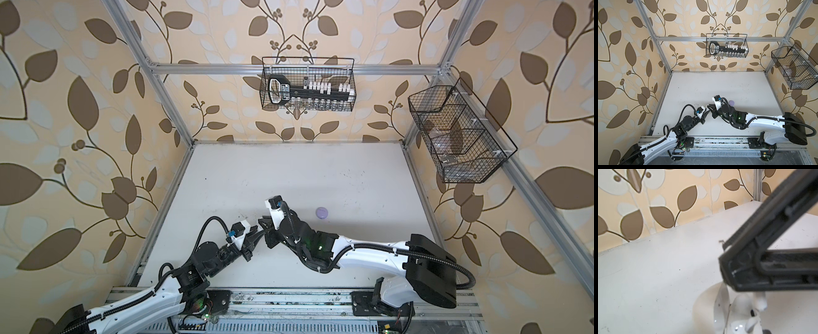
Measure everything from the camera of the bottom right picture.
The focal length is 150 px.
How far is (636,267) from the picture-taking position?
453 millimetres

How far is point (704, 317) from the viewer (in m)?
0.079

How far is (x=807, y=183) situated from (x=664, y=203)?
63.9cm

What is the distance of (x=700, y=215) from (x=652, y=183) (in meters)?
0.224

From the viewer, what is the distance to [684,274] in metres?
0.395

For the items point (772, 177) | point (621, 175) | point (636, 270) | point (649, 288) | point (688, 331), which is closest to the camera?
point (688, 331)

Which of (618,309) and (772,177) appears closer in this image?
(618,309)

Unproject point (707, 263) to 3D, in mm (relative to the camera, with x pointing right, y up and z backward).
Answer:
(3, -30, -417)

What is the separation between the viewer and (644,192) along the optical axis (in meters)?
0.589

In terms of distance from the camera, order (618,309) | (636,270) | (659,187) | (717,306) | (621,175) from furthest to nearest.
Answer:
(659,187)
(621,175)
(636,270)
(618,309)
(717,306)

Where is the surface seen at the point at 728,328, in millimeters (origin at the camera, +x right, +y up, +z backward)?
(11, -38, -79)

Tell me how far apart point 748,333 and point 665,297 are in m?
0.292

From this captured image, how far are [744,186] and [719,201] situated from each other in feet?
0.593

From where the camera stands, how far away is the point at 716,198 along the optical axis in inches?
29.46

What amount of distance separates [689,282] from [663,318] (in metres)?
0.090

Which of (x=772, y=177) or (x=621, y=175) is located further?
(x=772, y=177)

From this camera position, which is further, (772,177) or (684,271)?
(772,177)

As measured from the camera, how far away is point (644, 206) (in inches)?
23.80

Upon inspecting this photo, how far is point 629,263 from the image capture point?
472 millimetres

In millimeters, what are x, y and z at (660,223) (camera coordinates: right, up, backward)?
(-174, 103, -652)

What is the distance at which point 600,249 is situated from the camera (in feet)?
1.916

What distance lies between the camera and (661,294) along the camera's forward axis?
13.90 inches

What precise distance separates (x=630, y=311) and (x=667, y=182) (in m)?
0.446
